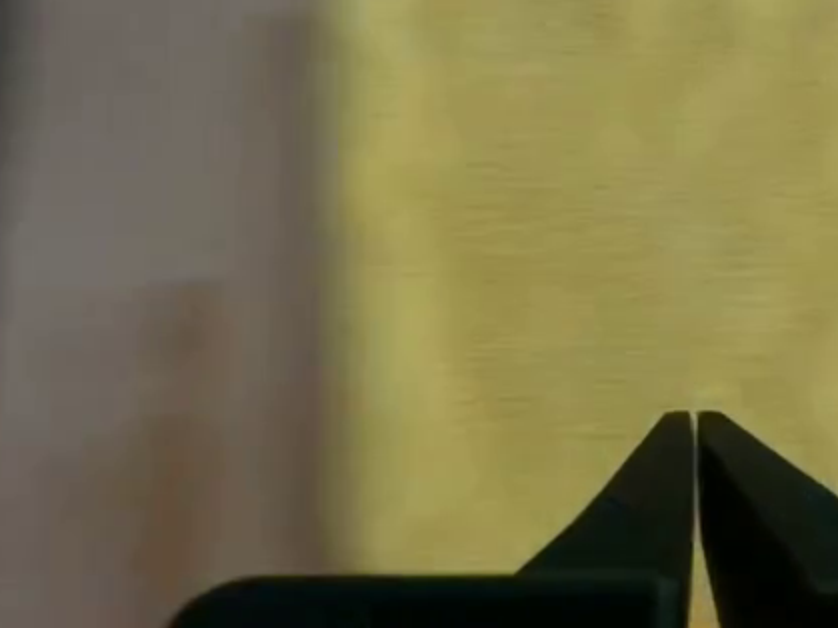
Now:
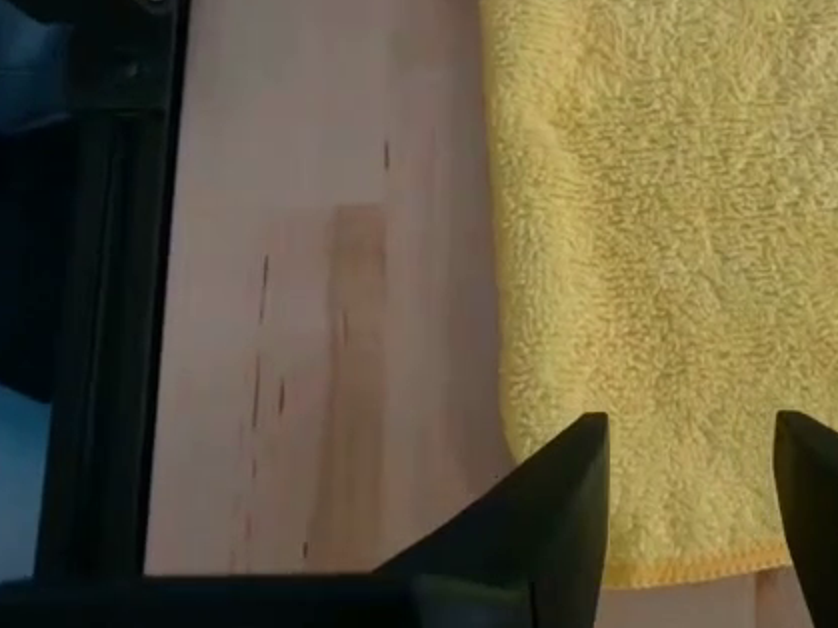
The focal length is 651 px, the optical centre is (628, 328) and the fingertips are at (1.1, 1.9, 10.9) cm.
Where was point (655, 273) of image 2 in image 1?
[513, 336]
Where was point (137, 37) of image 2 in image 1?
out of view
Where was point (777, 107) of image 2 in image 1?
[645, 178]
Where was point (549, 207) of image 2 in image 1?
[399, 277]
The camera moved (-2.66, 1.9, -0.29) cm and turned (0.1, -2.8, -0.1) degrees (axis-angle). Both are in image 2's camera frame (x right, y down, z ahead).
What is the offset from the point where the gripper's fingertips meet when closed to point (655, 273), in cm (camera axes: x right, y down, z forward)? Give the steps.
Match in image 1: (513, 336)
Lens distortion: small
Corrected for the turn = (513, 336) rotated by (-0.1, 2.8, 0.1) degrees = (546, 337)
Shift in x = 546 - 655 = -109 px
Pixels from centre = 546 - 628 = -82 px
Depth = (focal length × move right - pixels from centre × move ahead) / shift = (651 × (-2.66) - (-82) × (-0.29)) / (-109) = (-1731.66 - 23.78) / (-109) = -1755.44 / (-109) = 16.1 cm
Right of the camera = (x - centre x) × depth / focal length = (655 - 628) × 16.1 / 651 = 0.7 cm
Down from the camera = (y - centre y) × depth / focal length = (273 - 328) × 16.1 / 651 = -1.4 cm
Offset = (right, down, depth) - fingertips = (0.7, -1.4, 16.1) - (1.1, 1.9, 10.9) = (-0.4, -3.3, 5.2) cm
Between the fingers? no
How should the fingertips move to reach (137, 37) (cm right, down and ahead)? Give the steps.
Match in image 1: out of view, so can't triangulate
Depth ≈ 15.2 cm
Right of the camera ≈ -11.6 cm
Down from the camera ≈ -6.9 cm
Offset = (right, down, depth) - fingertips = (-11.6, -6.9, 15.2) - (1.1, 1.9, 10.9) = (-12.7, -8.8, 4.3) cm
Between the fingers? no
